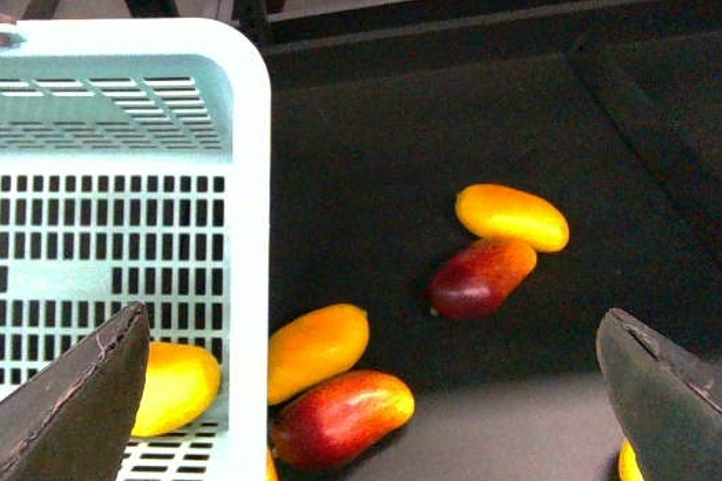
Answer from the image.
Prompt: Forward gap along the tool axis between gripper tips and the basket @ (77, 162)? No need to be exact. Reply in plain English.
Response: About 35 cm.

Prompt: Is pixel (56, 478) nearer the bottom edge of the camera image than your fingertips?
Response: Yes.

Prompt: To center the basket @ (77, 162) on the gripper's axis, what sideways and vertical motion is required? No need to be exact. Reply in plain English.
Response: It's 22 cm to the left and 13 cm down.

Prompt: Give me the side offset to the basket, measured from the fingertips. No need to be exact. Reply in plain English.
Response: Just about 22 cm to the left.

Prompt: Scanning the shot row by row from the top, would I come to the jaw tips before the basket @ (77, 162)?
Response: No.

